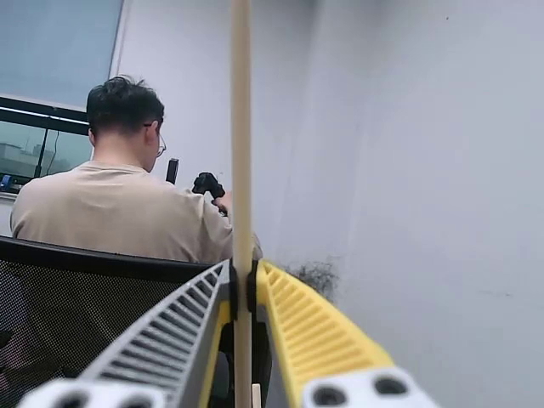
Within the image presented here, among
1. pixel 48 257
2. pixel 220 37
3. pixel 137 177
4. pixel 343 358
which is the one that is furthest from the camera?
pixel 220 37

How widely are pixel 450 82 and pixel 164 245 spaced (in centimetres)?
101.9

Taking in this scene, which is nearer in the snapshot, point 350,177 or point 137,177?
point 137,177

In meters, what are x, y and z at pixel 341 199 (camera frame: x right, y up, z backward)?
(0.322, -0.001, -1.583)

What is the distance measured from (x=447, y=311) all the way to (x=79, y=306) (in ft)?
2.910

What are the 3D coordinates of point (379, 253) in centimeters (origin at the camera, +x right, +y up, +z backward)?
(39.5, -18.5, -130.9)

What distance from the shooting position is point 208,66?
2.353m

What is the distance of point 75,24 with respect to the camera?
8.037 ft

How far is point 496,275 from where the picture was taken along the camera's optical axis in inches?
36.44

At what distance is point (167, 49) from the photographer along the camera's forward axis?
2371 millimetres

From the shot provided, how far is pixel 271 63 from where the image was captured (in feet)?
6.937

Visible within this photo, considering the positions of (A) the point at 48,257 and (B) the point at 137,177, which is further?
(B) the point at 137,177

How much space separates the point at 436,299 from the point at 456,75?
68.6 centimetres

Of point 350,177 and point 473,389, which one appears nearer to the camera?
point 473,389

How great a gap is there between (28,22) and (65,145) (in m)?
0.829

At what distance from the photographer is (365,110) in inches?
62.66

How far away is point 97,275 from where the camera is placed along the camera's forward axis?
586 millimetres

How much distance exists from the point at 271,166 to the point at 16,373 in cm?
155.1

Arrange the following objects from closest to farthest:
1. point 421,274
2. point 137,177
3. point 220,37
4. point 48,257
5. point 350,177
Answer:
point 48,257 → point 137,177 → point 421,274 → point 350,177 → point 220,37

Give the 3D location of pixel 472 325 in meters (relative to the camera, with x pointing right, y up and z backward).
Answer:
(0.512, -0.310, -0.949)

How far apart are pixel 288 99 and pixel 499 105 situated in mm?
1192

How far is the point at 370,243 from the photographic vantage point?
136.4 centimetres

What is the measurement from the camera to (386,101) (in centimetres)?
149.2
